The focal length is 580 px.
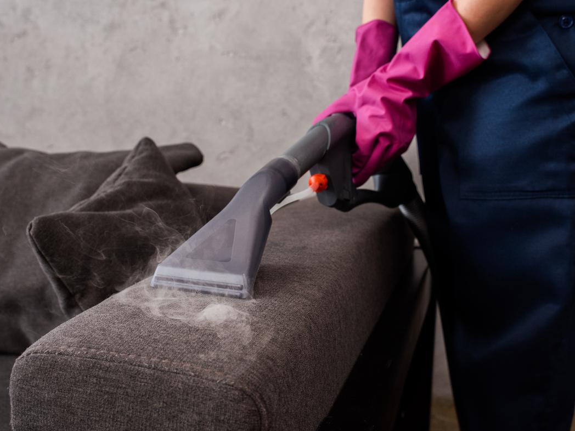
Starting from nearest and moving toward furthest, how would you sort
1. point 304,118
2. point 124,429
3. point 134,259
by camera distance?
point 124,429 < point 134,259 < point 304,118

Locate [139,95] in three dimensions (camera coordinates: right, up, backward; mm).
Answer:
(-487, 397, -1930)

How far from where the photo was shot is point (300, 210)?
1.29 m

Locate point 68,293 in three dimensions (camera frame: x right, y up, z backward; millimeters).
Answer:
(-334, -118, -898)

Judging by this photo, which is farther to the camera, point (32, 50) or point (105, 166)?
point (32, 50)

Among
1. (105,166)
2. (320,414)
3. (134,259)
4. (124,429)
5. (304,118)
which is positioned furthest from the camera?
(304,118)

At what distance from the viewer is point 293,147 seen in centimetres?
85

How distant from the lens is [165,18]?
1.85 m

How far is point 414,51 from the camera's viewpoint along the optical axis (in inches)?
37.6

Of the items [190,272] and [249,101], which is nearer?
[190,272]

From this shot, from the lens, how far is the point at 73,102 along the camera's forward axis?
1993 millimetres

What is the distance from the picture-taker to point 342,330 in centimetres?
76

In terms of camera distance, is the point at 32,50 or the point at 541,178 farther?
the point at 32,50

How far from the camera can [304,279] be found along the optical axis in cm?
75

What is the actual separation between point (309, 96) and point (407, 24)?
696mm

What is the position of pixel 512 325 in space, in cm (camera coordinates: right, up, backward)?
(42, -20, -106)

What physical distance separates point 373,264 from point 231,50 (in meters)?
1.04

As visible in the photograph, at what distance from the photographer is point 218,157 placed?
1.90 metres

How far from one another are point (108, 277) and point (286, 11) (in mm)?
1115

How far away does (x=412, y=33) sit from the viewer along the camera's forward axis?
3.59 feet

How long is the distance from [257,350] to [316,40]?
135 cm

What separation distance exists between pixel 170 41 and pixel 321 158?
1132mm

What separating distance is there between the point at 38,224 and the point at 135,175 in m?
0.28
